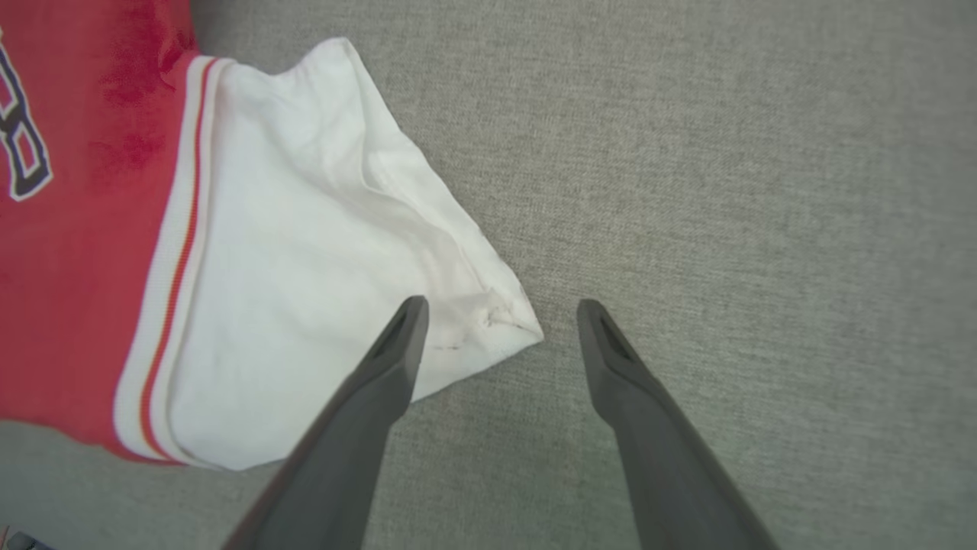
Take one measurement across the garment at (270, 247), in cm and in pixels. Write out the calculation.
Physical size: about 13.2 cm
Opposite edges: (270, 76), (270, 460)
Apparent size = 460 - 76 = 384 px
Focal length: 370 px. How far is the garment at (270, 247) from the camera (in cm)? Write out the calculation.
Depth = focal length * physical size / apparent size = 370 * 13.2 / 384 = 12.7 cm
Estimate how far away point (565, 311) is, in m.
0.117
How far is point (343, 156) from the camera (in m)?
0.118
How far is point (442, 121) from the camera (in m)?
0.130
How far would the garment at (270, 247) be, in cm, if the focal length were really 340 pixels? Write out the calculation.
Depth = focal length * physical size / apparent size = 340 * 13.2 / 384 = 11.7 cm
